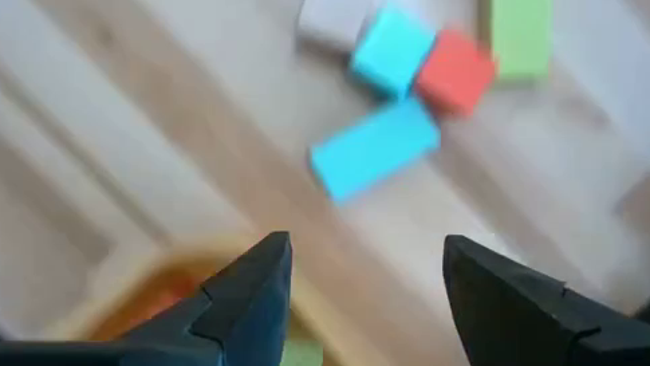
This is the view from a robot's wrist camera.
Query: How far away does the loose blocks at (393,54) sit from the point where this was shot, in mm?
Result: Roughly 190mm.
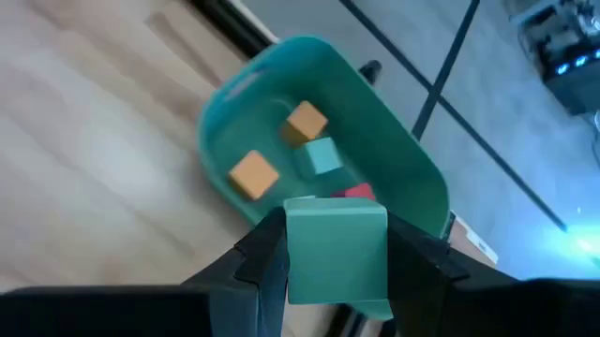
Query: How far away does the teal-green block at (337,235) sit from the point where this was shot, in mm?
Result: Roughly 91mm.
